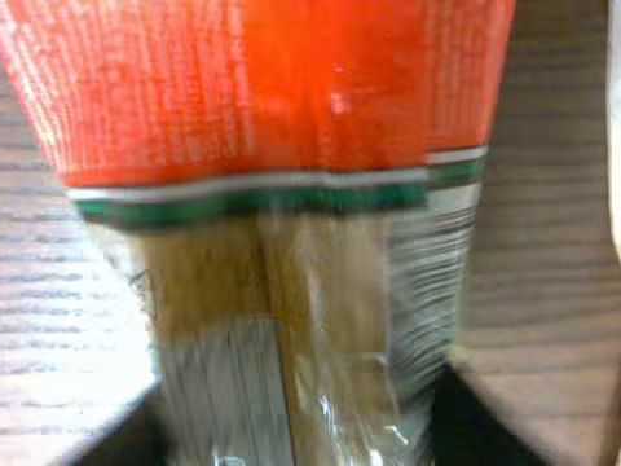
### What is the distance between the camera and pixel (93, 247)?
around 103 mm

### What's the distance from my viewpoint to pixel (95, 231)?
around 101 mm

### Pixel (581, 199) and pixel (93, 247): distance?
around 119 mm

### Estimate the camera's range to pixel (48, 300).
around 107 mm

### Determine whether pixel (533, 333) is positioned at a distance of less than 270 mm from the camera. Yes or no?
yes

### What is the distance between the camera and pixel (201, 244)?
around 97 mm

### Depth estimate for pixel (25, 228), please.
around 101 mm

### Find the distance between pixel (581, 199) and the camera.
around 99 mm

